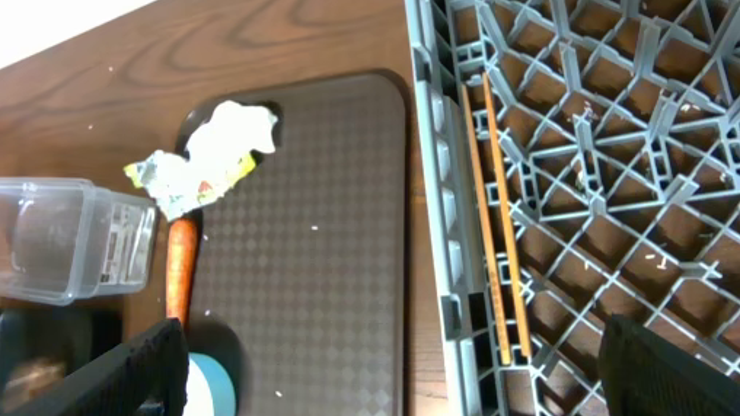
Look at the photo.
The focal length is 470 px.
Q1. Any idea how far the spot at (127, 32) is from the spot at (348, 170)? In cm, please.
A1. 43.5

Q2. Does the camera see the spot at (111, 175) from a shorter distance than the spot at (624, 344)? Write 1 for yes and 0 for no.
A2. 0

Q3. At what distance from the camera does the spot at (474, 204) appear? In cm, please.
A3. 39.6

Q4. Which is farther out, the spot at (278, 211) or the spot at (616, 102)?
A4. spot at (278, 211)

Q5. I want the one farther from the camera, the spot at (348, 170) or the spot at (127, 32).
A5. spot at (127, 32)

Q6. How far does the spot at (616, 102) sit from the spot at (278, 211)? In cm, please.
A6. 34.2

